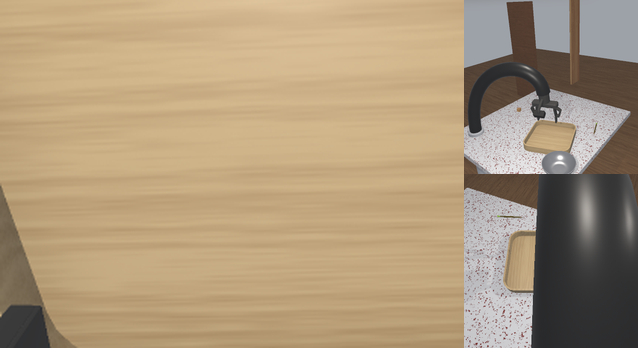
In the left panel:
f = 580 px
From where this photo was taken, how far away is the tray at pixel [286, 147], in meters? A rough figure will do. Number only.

0.23

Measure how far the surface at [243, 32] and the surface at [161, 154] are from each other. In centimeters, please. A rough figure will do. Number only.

6

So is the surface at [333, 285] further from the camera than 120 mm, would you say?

yes

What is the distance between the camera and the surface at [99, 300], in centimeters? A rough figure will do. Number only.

28

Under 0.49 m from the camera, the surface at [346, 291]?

yes

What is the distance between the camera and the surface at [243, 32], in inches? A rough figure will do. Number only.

8

